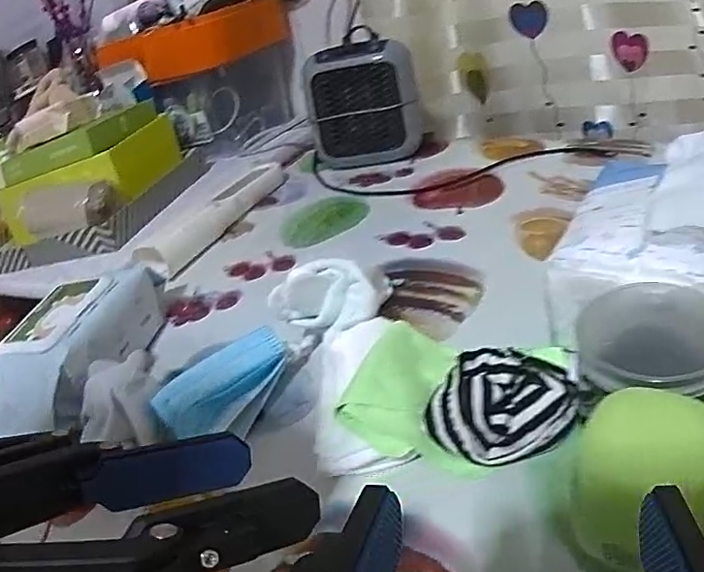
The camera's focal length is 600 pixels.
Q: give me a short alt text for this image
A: Gripper view of a messy table with cloths, boxes and a face mask.
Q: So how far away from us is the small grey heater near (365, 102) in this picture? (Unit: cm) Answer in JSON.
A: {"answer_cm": 61}
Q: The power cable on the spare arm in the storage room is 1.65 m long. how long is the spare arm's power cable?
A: 1.65 m
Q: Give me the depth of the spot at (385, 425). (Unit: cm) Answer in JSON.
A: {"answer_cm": 27}
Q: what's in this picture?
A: A cluttered table with a fruit-print cover holds a blue face mask, folded cloths, boxes and a small grey heater-like device, with black and blue gripper parts in the foreground.
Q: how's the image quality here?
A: It's brightly lit but a bit soft and blurry, with little fine detail.
